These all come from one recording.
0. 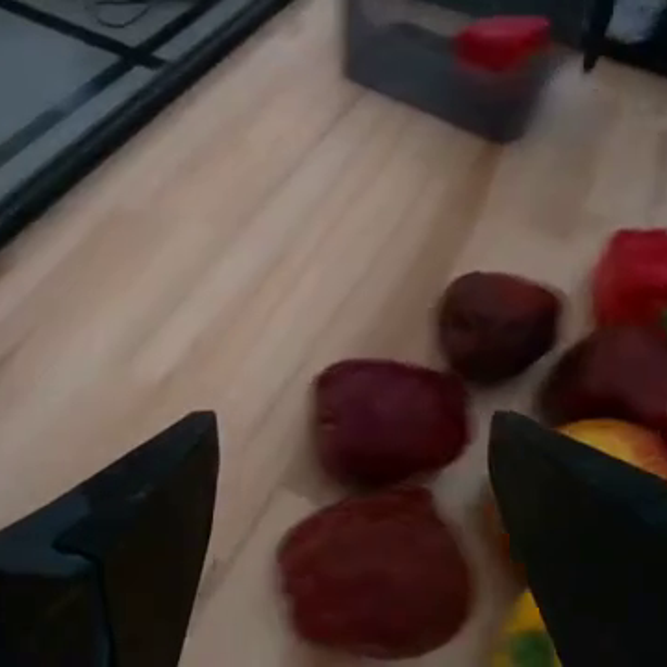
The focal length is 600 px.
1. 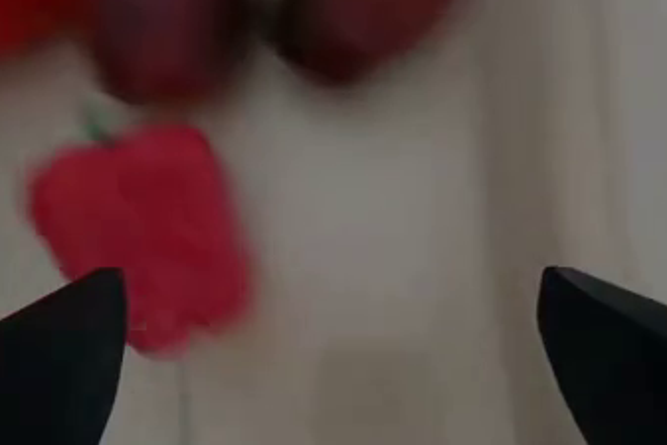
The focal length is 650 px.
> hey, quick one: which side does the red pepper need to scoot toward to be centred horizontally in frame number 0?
left
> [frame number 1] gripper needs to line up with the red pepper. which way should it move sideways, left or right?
left
